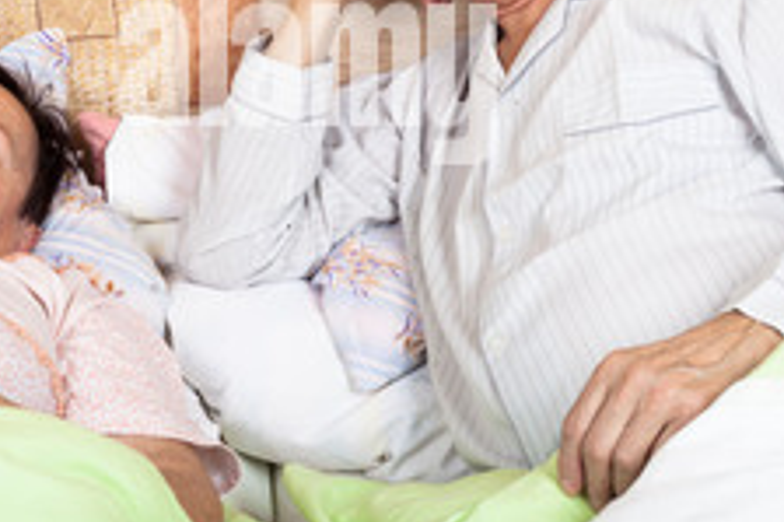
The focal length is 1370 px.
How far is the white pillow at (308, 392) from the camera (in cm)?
148.3
